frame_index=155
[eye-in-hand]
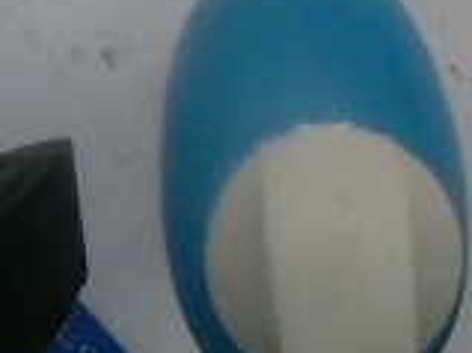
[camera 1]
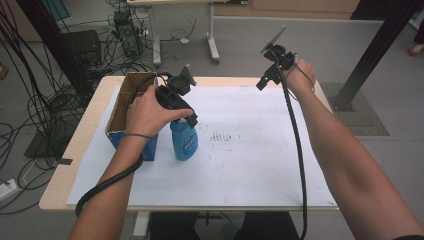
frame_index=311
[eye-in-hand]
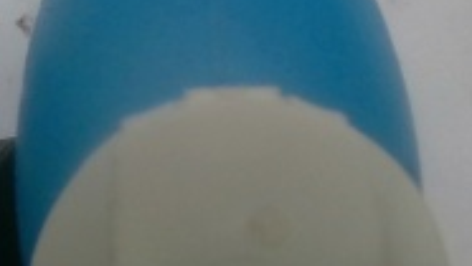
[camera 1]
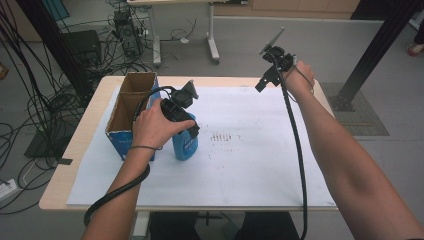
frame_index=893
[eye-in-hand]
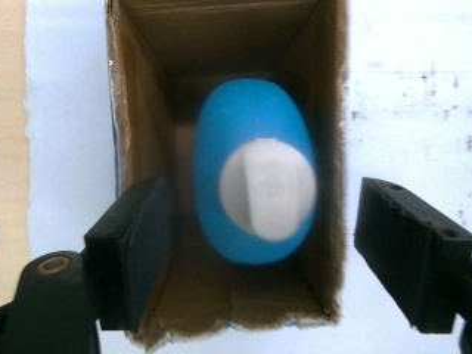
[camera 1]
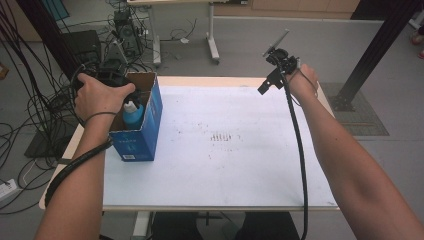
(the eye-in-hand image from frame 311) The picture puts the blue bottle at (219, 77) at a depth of 1.8 in.
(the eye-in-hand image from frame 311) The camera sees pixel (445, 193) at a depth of 9.4 in.
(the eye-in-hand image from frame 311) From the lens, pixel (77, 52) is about 2.3 in away.
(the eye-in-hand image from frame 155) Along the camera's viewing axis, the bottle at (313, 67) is 3.8 in out.
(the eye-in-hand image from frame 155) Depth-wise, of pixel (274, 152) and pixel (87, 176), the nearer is pixel (274, 152).
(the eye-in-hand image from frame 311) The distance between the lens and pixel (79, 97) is 2.1 in.
